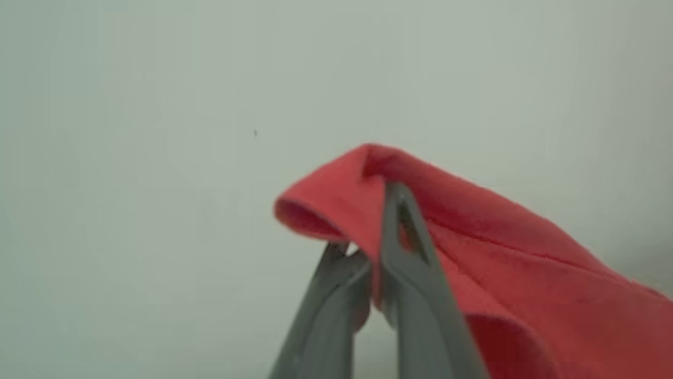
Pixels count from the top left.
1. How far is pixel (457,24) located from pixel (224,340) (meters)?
0.467m
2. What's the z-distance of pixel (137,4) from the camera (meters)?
0.438m
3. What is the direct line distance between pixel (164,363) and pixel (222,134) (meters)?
0.270m
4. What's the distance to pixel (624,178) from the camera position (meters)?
0.614m
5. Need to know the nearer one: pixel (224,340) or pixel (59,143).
pixel (59,143)
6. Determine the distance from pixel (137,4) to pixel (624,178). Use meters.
0.670m
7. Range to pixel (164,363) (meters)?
0.514m
